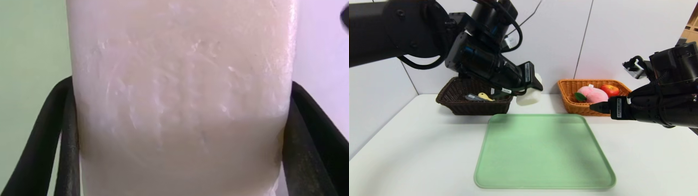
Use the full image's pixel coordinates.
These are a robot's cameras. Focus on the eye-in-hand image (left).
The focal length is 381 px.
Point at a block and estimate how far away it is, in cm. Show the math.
Position in the image: (178, 69)
Endpoints: (73, 80), (290, 78)
Span in pixels = sqrt((290 - 73)**2 + (80 - 78)**2) = 217 px
Actual span ~ 5.7 cm
Depth = focal length * actual span / span in pixels = 381 * 5.7 / 217 = 10.0 cm
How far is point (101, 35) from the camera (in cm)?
9.6
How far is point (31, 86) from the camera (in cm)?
29.8
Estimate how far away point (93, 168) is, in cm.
10.6
